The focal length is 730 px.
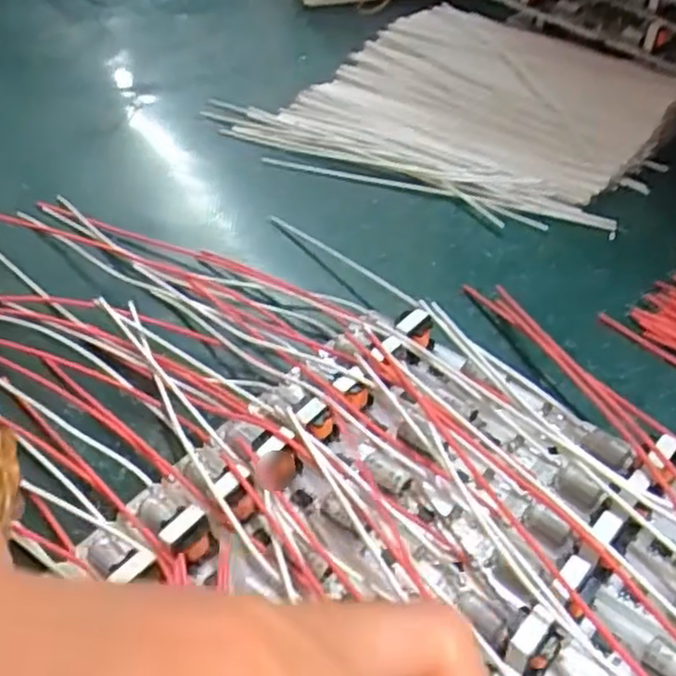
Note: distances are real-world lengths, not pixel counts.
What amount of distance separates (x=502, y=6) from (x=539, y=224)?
0.510ft

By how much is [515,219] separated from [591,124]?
5.8 cm

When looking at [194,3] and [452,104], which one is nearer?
[452,104]

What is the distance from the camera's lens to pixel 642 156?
28.1 cm

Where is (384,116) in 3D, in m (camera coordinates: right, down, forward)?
(0.020, -0.095, 0.318)

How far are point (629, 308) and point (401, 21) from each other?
0.189 metres

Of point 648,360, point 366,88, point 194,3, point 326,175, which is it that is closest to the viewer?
point 648,360

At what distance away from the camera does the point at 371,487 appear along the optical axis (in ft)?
0.599

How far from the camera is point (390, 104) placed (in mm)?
322

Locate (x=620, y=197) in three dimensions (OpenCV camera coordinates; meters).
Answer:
(0.104, -0.051, 0.272)

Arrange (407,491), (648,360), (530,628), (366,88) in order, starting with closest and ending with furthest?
1. (530,628)
2. (407,491)
3. (648,360)
4. (366,88)

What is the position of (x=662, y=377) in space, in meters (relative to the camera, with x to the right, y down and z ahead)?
(0.094, 0.012, 0.215)

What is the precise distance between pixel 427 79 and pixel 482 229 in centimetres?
9.7

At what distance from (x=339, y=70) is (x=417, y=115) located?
1.99 inches

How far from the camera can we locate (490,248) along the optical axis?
0.855 feet

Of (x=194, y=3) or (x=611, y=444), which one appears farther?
(x=194, y=3)

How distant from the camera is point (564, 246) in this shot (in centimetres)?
25.6

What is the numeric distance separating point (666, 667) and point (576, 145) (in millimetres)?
197

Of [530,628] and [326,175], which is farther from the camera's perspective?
[326,175]

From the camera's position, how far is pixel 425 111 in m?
0.315

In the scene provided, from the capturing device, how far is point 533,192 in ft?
0.900

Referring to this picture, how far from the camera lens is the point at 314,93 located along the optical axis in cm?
33.0

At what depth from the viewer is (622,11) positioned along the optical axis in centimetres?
32.8
